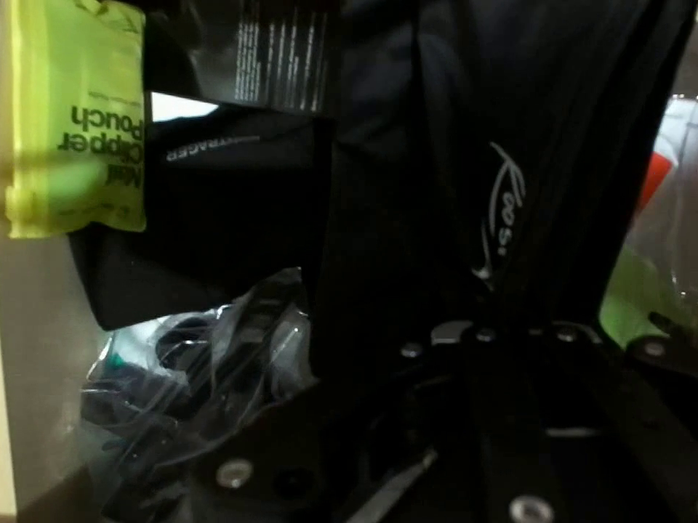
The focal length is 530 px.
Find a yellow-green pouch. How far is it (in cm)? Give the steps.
Pixel: (78, 131)
Edge pixels: (11, 119), (145, 119)
Size in the image = 145 − 11 = 134 px
Actual size ≈ 5.0 cm
Depth = focal length × actual size / size in the image = 530 × 5.0 / 134 = 19.8 cm
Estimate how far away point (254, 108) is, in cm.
23.7
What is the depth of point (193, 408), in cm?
26.5
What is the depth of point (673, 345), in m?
0.12
